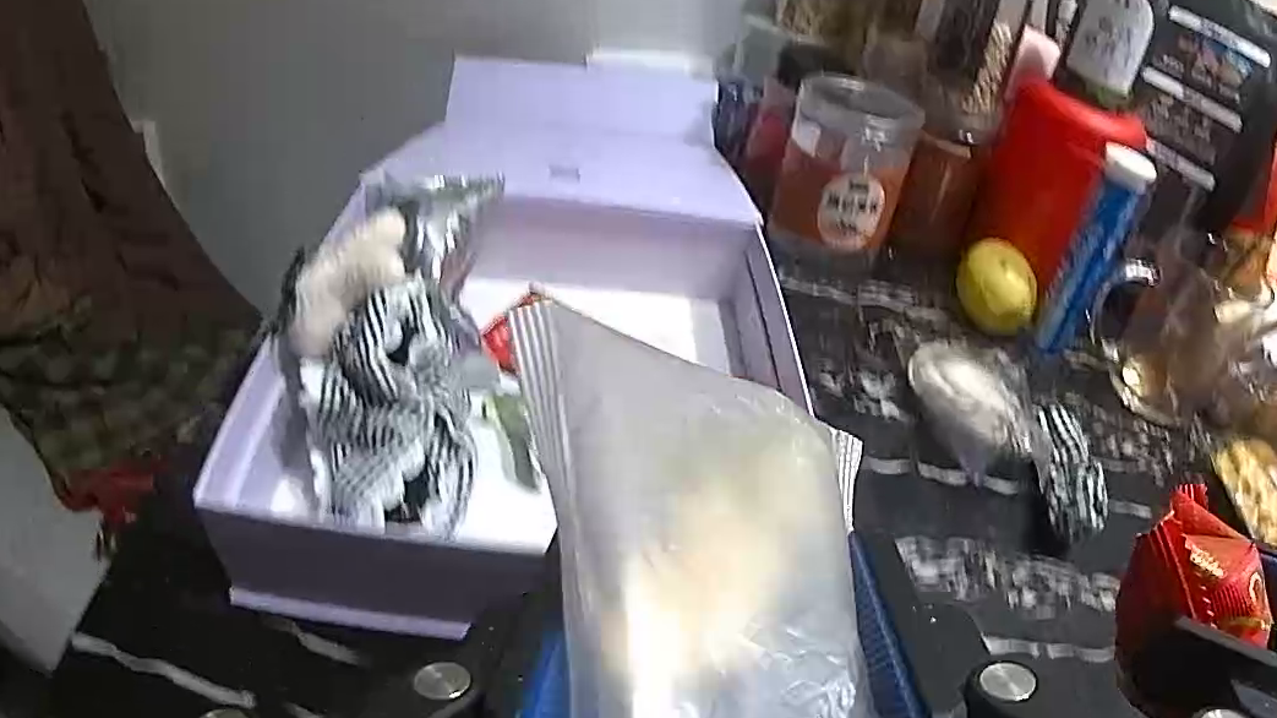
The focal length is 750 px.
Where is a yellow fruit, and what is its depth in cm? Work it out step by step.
Pixel: (996, 283)
Edge pixels: (997, 238), (997, 336)
Size in pixels = 336 - 238 = 98 px
Actual size: about 6.4 cm
Depth = focal length * actual size / size in pixels = 750 * 6.4 / 98 = 49.0 cm
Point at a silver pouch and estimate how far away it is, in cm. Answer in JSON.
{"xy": [966, 398], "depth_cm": 38.1}
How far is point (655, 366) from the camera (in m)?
0.121
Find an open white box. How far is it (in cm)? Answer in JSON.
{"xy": [376, 553], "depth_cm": 21.8}
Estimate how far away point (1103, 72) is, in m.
0.417
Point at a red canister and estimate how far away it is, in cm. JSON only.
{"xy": [1051, 173], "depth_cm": 45.1}
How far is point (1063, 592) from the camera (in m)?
0.316
